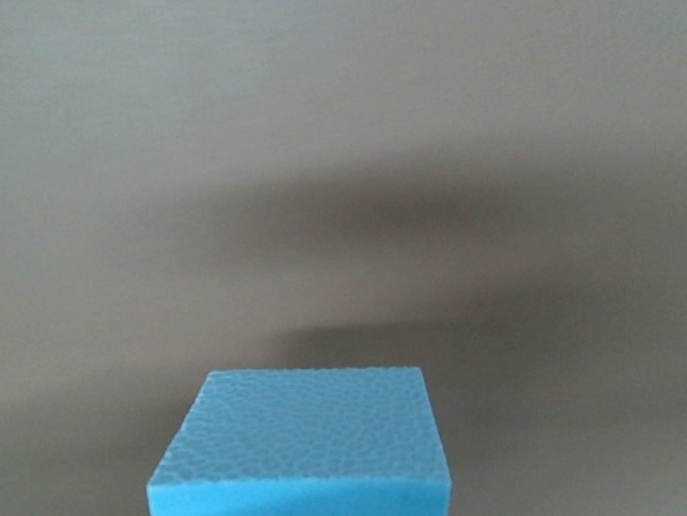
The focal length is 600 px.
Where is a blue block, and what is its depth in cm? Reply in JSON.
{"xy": [301, 481], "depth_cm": 11.2}
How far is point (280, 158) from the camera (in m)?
0.207
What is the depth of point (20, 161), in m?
0.200
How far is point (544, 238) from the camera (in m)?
0.225
